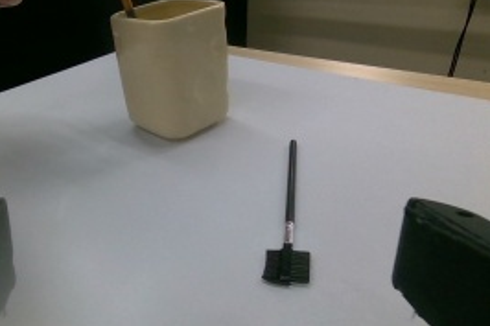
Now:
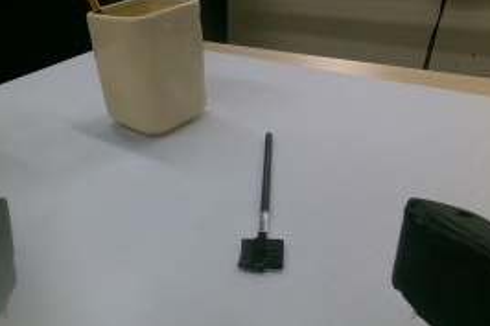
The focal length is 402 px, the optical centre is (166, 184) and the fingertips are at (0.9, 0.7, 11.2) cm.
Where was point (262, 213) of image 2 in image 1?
[287, 223]
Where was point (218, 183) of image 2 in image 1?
[241, 190]
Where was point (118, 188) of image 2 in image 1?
[138, 193]
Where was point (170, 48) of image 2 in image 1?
[194, 52]
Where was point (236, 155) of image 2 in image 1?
[260, 162]
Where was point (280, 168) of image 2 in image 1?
[306, 177]
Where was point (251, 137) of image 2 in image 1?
[275, 144]
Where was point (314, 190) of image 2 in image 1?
[340, 201]
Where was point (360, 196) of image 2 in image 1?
[388, 207]
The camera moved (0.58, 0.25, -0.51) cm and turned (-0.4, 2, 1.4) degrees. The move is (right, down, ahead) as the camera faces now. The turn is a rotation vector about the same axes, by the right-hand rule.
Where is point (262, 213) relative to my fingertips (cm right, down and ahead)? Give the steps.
In image 1: (287, 223)
Lens distortion: small
Without the rotation = (287, 223) rotated by (0.4, -2, -1.4) degrees = (273, 217)
Disparity in x = 273 − 262 = 11 px
Pixels from centre = 273 − 166 = 107 px
Depth = (focal length × move right − pixels from centre × move ahead) ÷ disparity = (402 × 0.58 − 107 × (-0.51)) ÷ 11 = (233.16 − (-54.57)) ÷ 11 = 287.73 ÷ 11 = 26.2 cm
Right of the camera = (x − centre x) × depth ÷ focal length = (262 − 166) × 26.2 ÷ 402 = 6.3 cm
Down from the camera = (y − centre y) × depth ÷ focal length = (213 − 184) × 26.2 ÷ 402 = 1.9 cm
From the fingertips = (right, down, depth) − fingertips = (6.3, 1.9, 26.2) − (0.9, 0.7, 11.2) = (5.4, 1.2, 15.0) cm
Between the fingers? no
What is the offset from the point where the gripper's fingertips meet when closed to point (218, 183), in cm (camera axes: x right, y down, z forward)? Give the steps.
In image 1: (241, 190)
Lens distortion: small
Without the rotation = (241, 190) rotated by (0.4, -2, -1.4) degrees = (227, 186)
Disparity in x = 227 − 218 = 9 px, too small to triangulate
Estimated depth ≈ 30.4 cm
Right of the camera = (x − centre x) × depth ÷ focal length = (218 − 166) × 30.4 ÷ 402 = 3.9 cm
Down from the camera = (y − centre y) × depth ÷ focal length = (183 − 184) × 30.4 ÷ 402 = -0.1 cm
From the fingertips = (right, down, depth) − fingertips = (3.9, -0.1, 30.4) − (0.9, 0.7, 11.2) = (3.0, -0.8, 19.2) cm
Between the fingers? no
